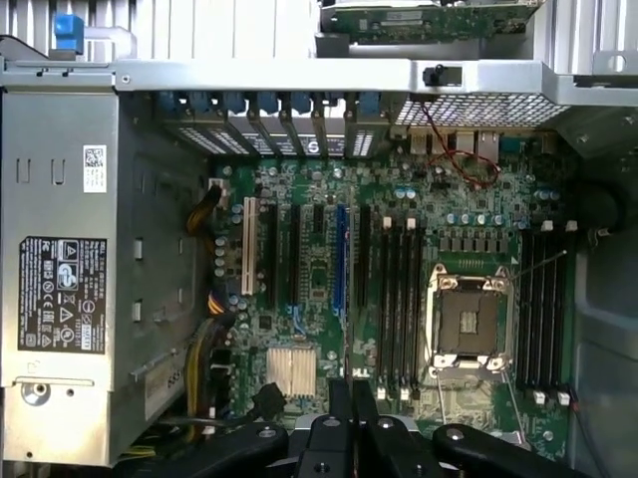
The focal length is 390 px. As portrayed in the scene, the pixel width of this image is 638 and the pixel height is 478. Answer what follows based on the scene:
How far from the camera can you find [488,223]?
0.348 m

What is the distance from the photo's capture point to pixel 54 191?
21.4 cm

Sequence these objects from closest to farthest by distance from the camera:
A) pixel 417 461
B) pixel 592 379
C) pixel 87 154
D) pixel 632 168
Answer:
pixel 417 461, pixel 87 154, pixel 632 168, pixel 592 379

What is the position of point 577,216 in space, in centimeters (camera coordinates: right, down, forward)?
(22.8, -2.4, 34.2)

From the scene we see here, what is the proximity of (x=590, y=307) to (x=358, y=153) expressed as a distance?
23.5cm

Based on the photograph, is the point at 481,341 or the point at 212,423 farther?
the point at 481,341

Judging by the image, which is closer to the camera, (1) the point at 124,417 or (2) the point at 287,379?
(1) the point at 124,417

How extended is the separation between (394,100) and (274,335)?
0.740ft

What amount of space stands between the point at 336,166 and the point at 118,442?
0.262 metres

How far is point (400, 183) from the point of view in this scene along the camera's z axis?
0.352 meters

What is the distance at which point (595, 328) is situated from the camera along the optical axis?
1.043 feet

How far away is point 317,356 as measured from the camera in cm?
35.8

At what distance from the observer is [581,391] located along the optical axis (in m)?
0.331

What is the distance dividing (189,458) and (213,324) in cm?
20.4

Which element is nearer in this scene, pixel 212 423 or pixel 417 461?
pixel 417 461

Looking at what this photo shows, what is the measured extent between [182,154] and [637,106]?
11.42 inches

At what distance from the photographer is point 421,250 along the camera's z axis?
34.6 cm

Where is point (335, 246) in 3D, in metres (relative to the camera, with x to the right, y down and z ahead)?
(0.016, 0.003, 0.355)

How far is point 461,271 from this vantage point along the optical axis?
1.149 feet

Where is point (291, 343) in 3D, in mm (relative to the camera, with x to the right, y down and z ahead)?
(-24, 91, 359)

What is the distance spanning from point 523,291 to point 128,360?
1.041ft

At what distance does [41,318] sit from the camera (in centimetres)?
21.5

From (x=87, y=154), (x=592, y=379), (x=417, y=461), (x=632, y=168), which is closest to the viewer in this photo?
(x=417, y=461)
